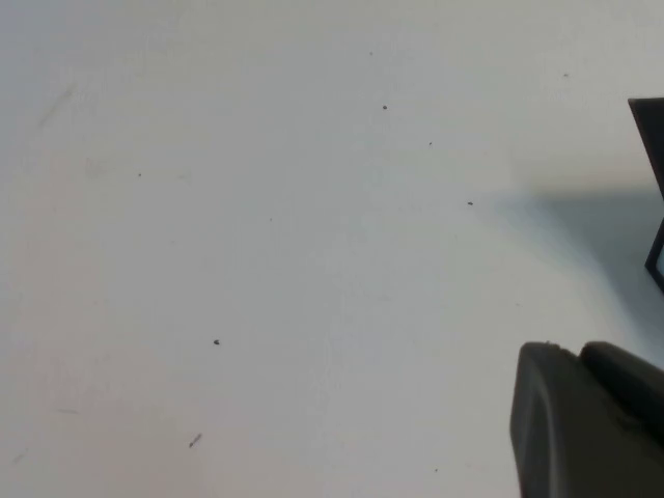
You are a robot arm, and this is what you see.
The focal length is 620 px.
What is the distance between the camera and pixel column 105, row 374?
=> I'd say 26 centimeters.
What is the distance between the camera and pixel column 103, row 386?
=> I'd say 26 centimeters.
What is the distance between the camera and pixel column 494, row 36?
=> I'd say 44 centimeters.
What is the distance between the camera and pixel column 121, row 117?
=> I'd say 40 centimeters.
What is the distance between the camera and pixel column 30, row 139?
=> I'd say 38 centimeters.
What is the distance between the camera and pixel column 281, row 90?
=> I'd say 41 centimeters.
